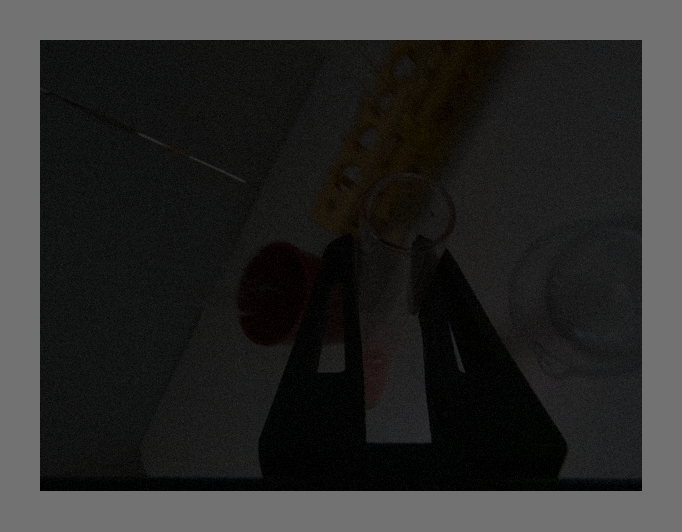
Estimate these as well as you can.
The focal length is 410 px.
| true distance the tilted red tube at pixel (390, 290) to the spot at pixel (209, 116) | 370 millimeters |
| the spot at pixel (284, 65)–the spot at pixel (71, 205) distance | 256 millimeters |
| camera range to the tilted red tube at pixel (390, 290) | 108 millimeters |
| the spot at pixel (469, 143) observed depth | 333 millimeters |
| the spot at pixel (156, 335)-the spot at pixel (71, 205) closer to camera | the spot at pixel (71, 205) |
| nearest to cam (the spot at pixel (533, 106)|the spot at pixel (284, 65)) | the spot at pixel (533, 106) |
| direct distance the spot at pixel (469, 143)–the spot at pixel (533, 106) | 54 millimeters |
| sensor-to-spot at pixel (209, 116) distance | 410 millimeters |
